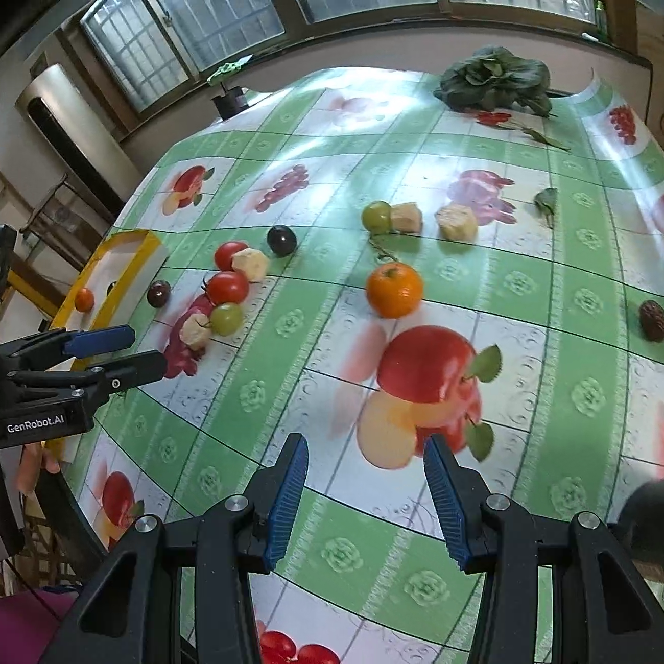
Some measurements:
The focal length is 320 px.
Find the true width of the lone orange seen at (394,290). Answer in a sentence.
The width of the lone orange seen at (394,290) is 4 centimeters.
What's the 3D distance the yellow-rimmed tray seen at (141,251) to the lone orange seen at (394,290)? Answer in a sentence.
The yellow-rimmed tray seen at (141,251) and the lone orange seen at (394,290) sit about 31 centimeters from each other.
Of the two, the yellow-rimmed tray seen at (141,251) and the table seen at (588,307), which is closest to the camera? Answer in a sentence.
Between the table seen at (588,307) and the yellow-rimmed tray seen at (141,251), the nearer to the camera turns out to be the table.
